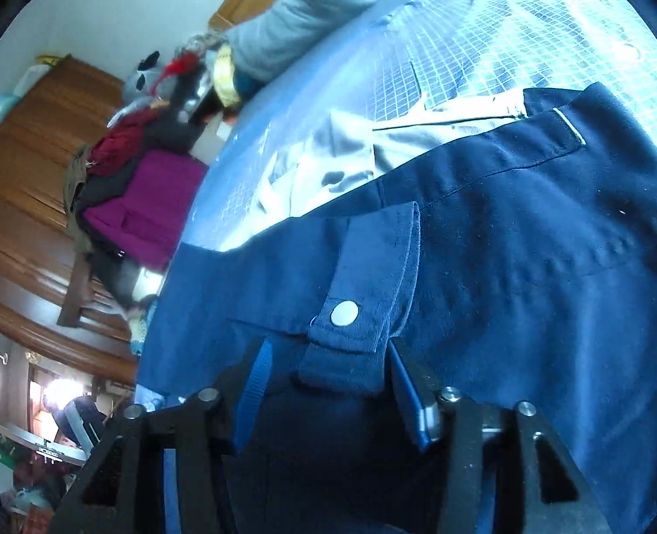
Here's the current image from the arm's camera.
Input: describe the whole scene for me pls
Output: A black gripper with blue pads is over a navy garment that has a buttoned or snapped flap, spread on a bed with a checked cover. Behind it, a pile of clothes in purple, dark red and black sits by brown wooden furniture. The view is turned sideways, and there's a bright light at the lower left.
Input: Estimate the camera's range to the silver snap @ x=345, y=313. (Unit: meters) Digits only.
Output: 0.133
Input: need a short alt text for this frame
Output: A robot gripper with blue-lined jaws held over a navy garment on a bed, with a pile of clothes in the background.
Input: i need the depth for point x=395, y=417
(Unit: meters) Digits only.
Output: 0.101
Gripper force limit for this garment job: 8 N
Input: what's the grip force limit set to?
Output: The gripper force limit is 8 N.
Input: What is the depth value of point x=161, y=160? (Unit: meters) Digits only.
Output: 0.994
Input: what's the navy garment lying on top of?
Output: It's lying on a light grey or white cloth on a bed with a blue and white checked cover.
